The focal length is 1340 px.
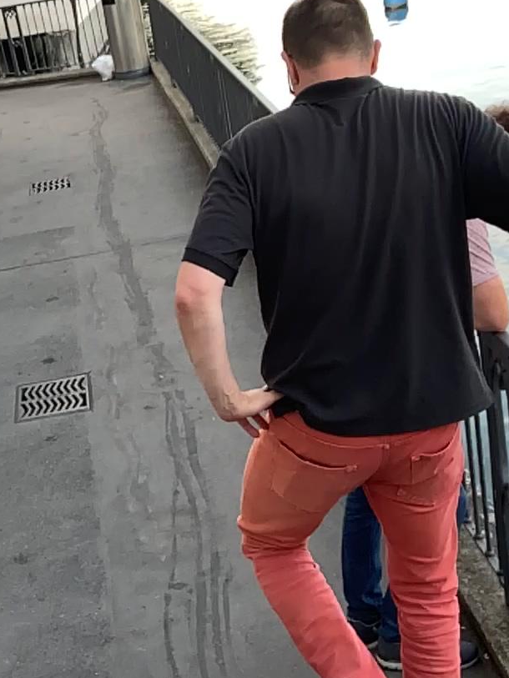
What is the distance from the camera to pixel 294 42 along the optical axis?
8.49ft

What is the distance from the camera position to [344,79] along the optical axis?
98.9 inches

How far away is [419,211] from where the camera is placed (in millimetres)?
2463

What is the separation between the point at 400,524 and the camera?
109 inches

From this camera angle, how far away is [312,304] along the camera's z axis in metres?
2.52

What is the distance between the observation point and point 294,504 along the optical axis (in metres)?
2.76

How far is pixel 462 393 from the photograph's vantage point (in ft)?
8.60

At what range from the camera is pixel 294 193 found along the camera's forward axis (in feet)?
8.05

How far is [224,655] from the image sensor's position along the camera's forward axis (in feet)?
15.2
